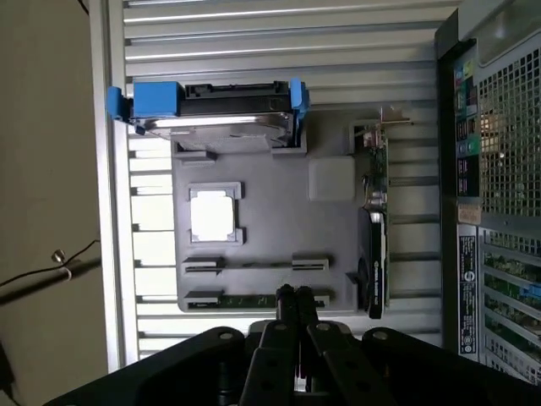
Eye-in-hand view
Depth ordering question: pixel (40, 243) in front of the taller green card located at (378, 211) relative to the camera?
No

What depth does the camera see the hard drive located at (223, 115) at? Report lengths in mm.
Roughly 196 mm

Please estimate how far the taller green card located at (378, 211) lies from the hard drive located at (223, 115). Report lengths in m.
Roughly 0.150 m

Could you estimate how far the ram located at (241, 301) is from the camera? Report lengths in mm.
Roughly 338 mm

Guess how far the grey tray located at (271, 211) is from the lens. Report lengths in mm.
Roughly 343 mm

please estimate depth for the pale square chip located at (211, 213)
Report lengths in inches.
Roughly 13.1 in

